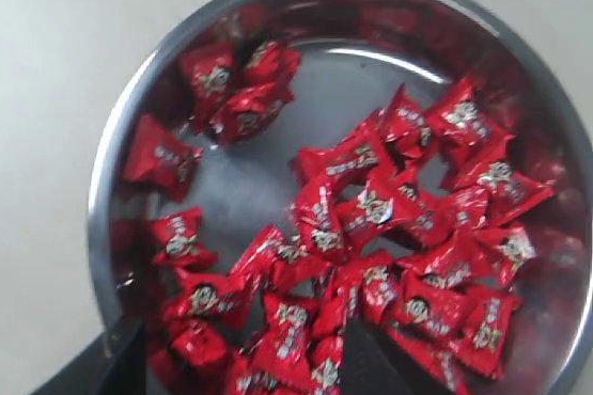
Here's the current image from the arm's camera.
Question: Measure the sideways offset of the steel bowl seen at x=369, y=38 from the jaws. I need it in cm.
Answer: 6.5 to the right

Question: What's the left-right separation from the fingertips to the candy seen at x=161, y=161, in cm?
Answer: 3.7 to the left

Question: Need depth of the candy seen at x=161, y=161 from the camera. I need it in cm.
Answer: 23.4

